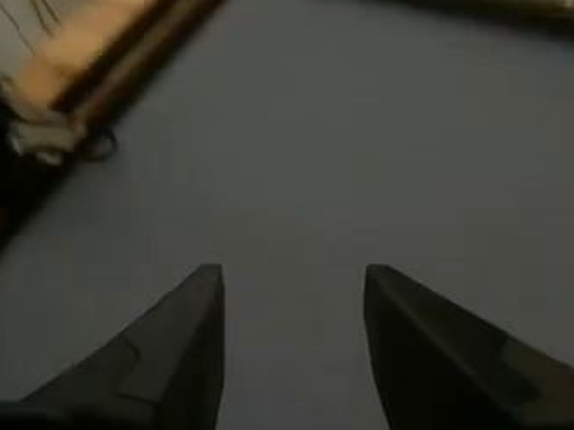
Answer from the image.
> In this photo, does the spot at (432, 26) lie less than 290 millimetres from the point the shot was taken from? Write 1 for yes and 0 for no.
0
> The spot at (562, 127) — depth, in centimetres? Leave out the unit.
45.7
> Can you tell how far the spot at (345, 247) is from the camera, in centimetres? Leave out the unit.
43.8
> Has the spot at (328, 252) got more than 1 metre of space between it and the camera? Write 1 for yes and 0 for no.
0
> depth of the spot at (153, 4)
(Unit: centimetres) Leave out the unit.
62.2
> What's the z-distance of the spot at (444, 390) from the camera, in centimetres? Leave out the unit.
7.5
